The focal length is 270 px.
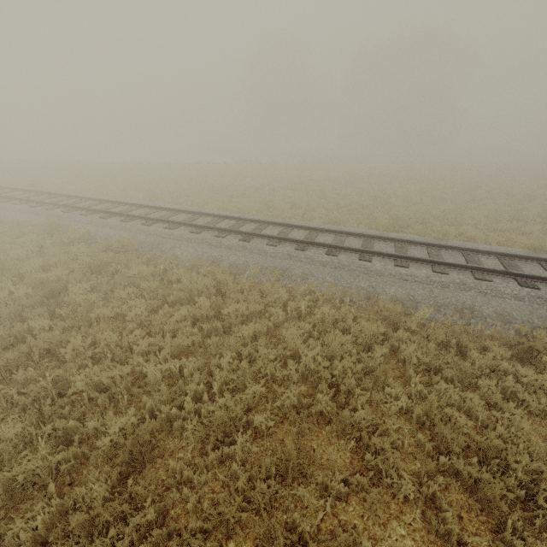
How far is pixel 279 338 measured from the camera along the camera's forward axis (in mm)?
6566

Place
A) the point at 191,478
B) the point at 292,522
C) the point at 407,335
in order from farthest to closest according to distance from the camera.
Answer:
1. the point at 407,335
2. the point at 191,478
3. the point at 292,522

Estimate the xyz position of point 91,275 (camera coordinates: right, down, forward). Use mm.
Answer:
(-5997, 71, 9031)

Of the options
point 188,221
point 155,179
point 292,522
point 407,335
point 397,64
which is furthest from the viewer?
point 397,64

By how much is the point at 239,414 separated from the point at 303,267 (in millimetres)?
5091

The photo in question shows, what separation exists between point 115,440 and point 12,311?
189 inches

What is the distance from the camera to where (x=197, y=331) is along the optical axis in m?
6.29

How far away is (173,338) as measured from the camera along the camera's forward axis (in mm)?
5891

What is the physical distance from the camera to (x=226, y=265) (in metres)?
8.98

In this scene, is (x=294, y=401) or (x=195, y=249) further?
(x=195, y=249)

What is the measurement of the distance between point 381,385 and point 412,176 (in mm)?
25706

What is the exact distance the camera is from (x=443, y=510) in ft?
11.8

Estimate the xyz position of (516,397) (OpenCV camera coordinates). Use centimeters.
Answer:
(451, 231, 508)

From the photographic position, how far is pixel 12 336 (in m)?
6.22

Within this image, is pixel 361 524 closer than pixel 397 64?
Yes

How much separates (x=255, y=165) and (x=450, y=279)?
2864 centimetres

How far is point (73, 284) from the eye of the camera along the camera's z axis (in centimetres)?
807

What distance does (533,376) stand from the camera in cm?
495

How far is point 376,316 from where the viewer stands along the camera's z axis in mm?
7156

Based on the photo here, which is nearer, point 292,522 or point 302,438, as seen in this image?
point 292,522

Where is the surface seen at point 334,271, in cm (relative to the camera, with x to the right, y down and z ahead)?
(189, -7, 848)
